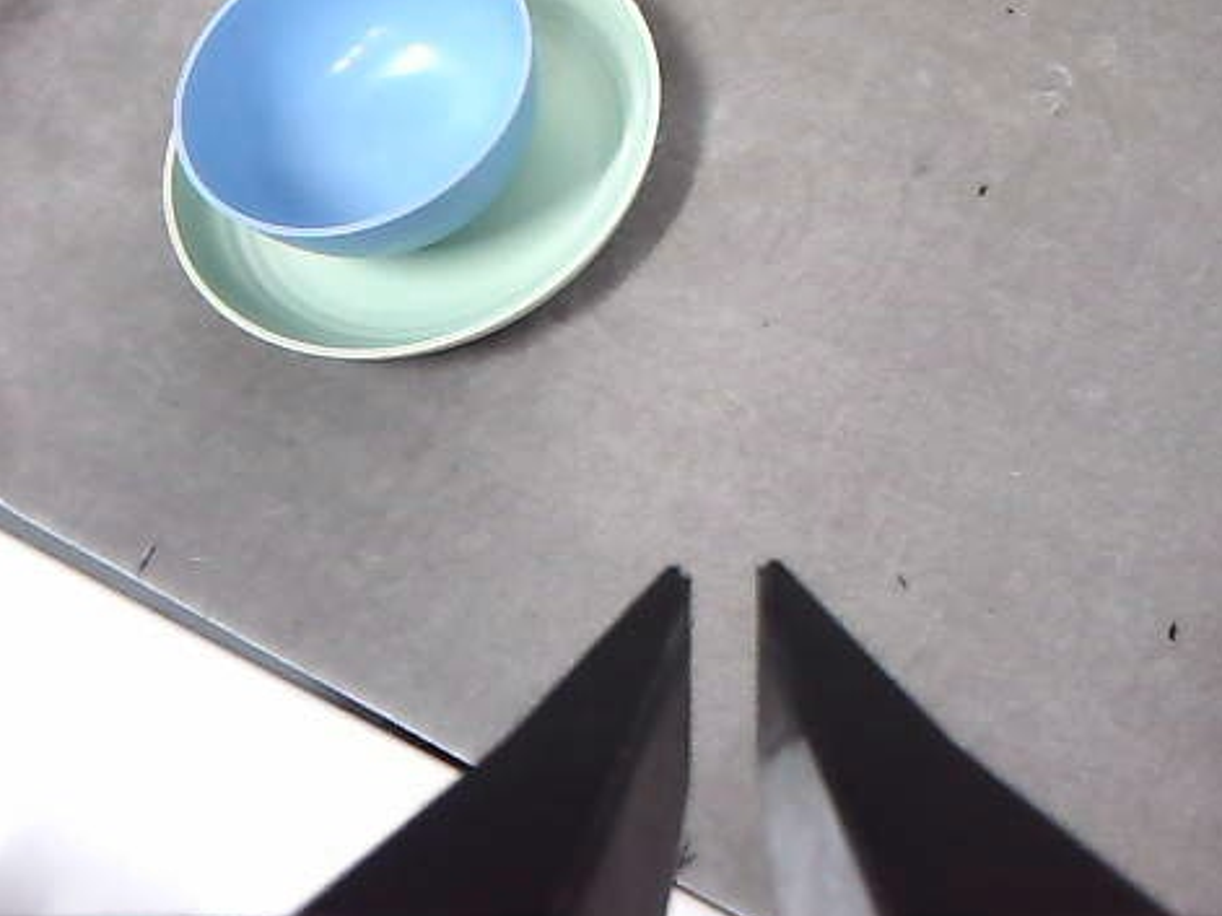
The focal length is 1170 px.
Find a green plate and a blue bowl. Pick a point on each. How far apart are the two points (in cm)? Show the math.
Green plate: pixel (434, 299), depth ≈ 43.5 cm
Blue bowl: pixel (354, 105), depth ≈ 47.1 cm
Gap across the image ≈ 8.9 cm
Depth gap = 47.1 - 43.5 = 3.6 cm
Total distance = sqrt(gap across the image^2 + depth gap^2) = sqrt(8.9^2 + 3.6^2) = 9.6 cm
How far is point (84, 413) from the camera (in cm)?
44.9
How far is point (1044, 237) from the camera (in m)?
0.418
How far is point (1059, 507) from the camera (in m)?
0.378
